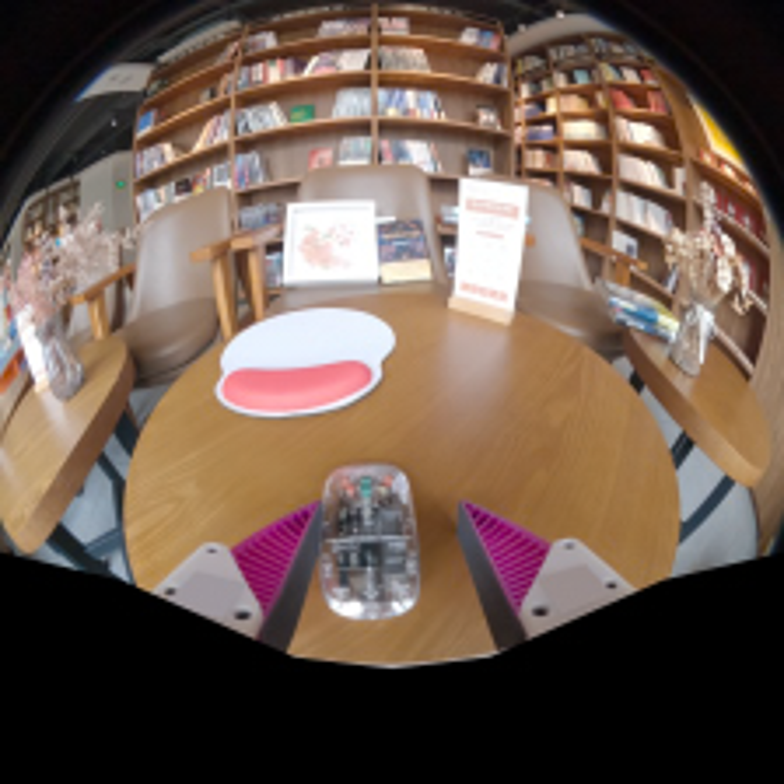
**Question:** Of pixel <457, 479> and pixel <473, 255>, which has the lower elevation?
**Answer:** pixel <457, 479>

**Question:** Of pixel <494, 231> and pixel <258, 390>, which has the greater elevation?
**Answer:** pixel <494, 231>

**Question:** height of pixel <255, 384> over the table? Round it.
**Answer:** 0.02 metres

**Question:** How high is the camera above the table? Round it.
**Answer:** 0.20 metres

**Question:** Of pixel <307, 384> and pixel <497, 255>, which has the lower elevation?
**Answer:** pixel <307, 384>

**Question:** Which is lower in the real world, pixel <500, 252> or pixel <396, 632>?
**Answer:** pixel <396, 632>

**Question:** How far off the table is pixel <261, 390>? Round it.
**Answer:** 0.02 metres

